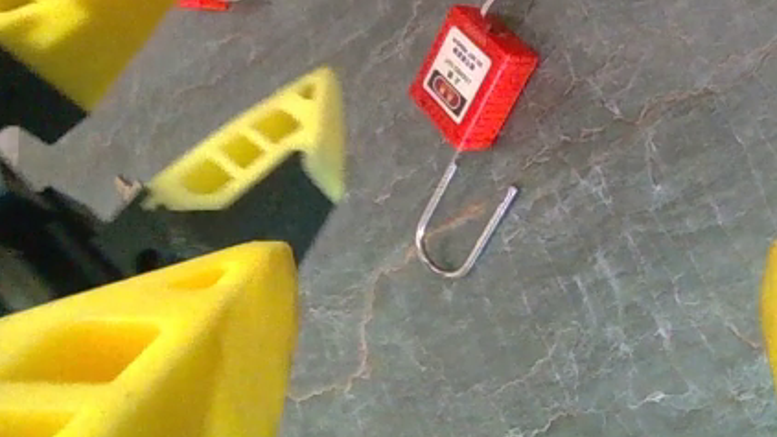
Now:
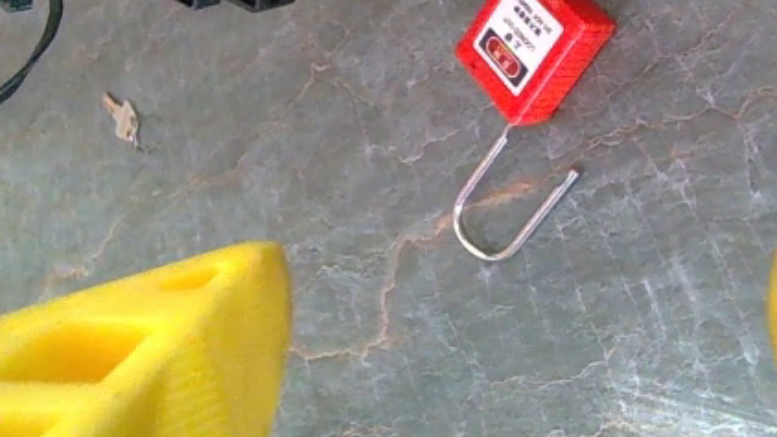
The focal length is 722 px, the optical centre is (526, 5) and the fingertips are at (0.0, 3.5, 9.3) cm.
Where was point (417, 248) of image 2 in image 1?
[390, 279]
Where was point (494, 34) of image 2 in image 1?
[438, 73]
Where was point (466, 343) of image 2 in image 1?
[434, 361]
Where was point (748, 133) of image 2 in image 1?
[647, 136]
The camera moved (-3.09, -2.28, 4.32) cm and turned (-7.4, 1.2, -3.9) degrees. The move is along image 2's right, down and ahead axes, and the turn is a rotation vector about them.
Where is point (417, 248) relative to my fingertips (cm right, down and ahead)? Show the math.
Match in image 1: (390, 279)
Lens distortion: small
With the camera's turn undone = (390, 279) rotated by (7.4, -1.2, 3.9) degrees = (365, 168)
Disparity in y = 168 - 248 = -80 px
Pixels from centre = 168 - 5 = 163 px
Depth = (focal length * move down - pixels from centre * move ahead) / disparity = (722 * (-2.28) - 163 * 4.32) / (-80) = (-1646.16 - 704.16) / (-80) = -2350.32 / (-80) = 29.4 cm
Right of the camera = (x - centre x) * depth / focal length = (417 - 526) * 29.4 / 722 = -4.4 cm
Down from the camera = (y - centre y) * depth / focal length = (248 - 5) * 29.4 / 722 = 9.9 cm
Offset = (right, down, depth) - fingertips = (-4.4, 9.9, 29.4) - (0.0, 3.5, 9.3) = (-4.4, 6.4, 20.1) cm
Between the fingers? no
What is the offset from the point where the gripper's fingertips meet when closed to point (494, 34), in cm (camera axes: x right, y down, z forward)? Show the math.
Match in image 1: (438, 73)
Lens distortion: small
With the camera's turn undone = (438, 73) rotated by (7.4, -1.2, 3.9) degrees = (422, -27)
Disparity in x = 422 - 494 = -72 px
Pixels from centre = 422 - 526 = -104 px
Depth = (focal length * move right - pixels from centre * move ahead) / disparity = (722 * (-3.09) - (-104) * 4.32) / (-72) = (-2230.98 - (-449.28)) / (-72) = -1781.7 / (-72) = 24.7 cm
Right of the camera = (x - centre x) * depth / focal length = (494 - 526) * 24.7 / 722 = -1.1 cm
Down from the camera = (y - centre y) * depth / focal length = (34 - 5) * 24.7 / 722 = 1.0 cm
Offset = (right, down, depth) - fingertips = (-1.1, 1.0, 24.7) - (0.0, 3.5, 9.3) = (-1.1, -2.5, 15.4) cm
Between the fingers? no
